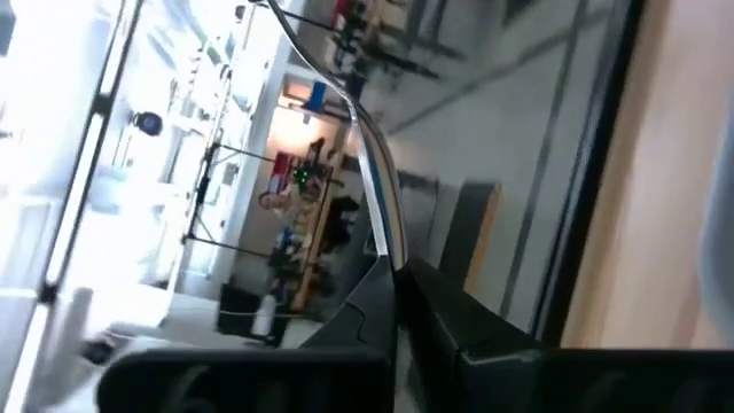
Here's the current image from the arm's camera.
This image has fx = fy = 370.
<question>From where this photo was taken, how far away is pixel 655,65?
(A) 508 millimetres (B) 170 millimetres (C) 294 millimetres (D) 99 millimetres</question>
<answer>(C)</answer>
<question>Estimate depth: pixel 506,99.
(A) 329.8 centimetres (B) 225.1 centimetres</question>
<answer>(B)</answer>
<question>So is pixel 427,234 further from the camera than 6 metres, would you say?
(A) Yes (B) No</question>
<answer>(B)</answer>
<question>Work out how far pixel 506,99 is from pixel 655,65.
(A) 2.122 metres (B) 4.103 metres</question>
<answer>(A)</answer>
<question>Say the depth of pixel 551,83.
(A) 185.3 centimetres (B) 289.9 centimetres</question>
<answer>(A)</answer>
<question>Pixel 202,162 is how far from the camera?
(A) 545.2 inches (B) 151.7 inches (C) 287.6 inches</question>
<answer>(B)</answer>
